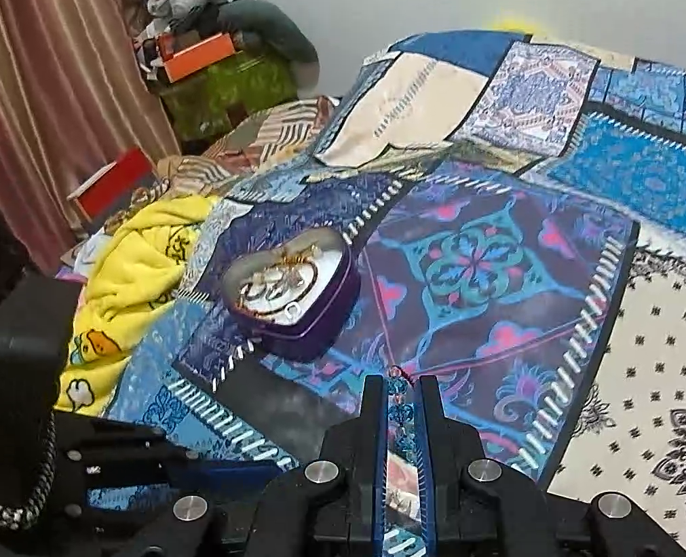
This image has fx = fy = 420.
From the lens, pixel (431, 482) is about 2.9 inches away.
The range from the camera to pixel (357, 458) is 3.2 inches.
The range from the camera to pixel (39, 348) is 3.9 inches.
